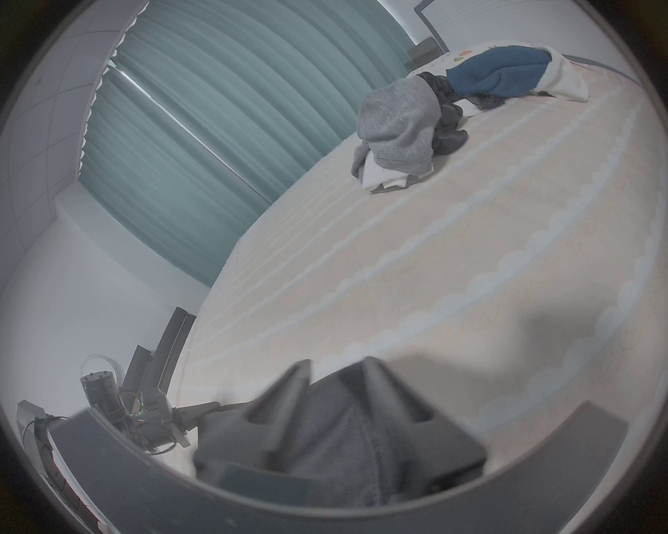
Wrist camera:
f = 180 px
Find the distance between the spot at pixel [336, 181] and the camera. 18.6 in.
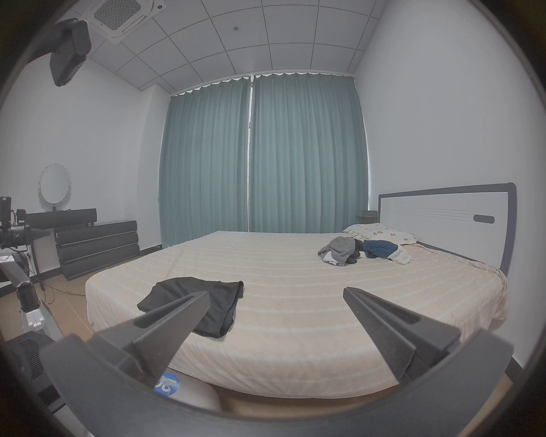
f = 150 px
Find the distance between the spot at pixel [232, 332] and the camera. 11.8 in.
